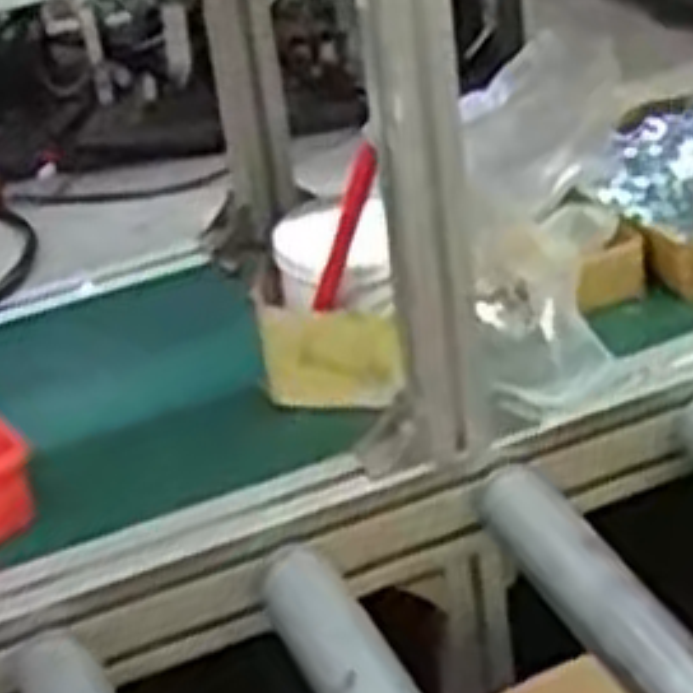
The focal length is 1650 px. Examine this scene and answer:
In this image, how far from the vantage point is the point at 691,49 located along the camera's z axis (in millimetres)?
1479

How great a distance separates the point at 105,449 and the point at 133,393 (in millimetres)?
168

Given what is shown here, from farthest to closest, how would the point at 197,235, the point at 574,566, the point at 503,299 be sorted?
the point at 197,235 > the point at 503,299 > the point at 574,566

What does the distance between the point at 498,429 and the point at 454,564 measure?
0.10 metres

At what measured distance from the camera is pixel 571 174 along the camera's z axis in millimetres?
1148

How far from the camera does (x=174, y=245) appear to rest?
134.3 centimetres

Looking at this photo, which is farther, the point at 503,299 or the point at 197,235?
the point at 197,235

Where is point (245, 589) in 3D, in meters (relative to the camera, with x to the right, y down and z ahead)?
(-0.062, 0.150, 1.038)

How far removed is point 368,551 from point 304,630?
12.5 centimetres

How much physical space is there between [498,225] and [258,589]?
0.31 meters

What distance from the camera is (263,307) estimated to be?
1115 millimetres

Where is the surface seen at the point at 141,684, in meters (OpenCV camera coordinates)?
(-0.125, 0.205, 1.027)

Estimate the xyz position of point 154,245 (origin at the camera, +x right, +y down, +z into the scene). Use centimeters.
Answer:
(-16.0, -8.4, 137.8)

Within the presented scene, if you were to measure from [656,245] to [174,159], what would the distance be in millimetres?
489

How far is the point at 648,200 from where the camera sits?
118.7cm

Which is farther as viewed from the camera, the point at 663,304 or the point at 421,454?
the point at 663,304

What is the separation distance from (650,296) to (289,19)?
1.684 feet

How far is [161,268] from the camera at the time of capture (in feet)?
4.29

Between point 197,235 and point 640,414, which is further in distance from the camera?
point 197,235

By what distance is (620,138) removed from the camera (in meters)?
1.27

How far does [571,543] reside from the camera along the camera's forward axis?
1.01 meters

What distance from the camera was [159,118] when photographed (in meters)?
1.53

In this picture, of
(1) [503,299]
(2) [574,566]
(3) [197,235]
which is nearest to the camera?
(2) [574,566]
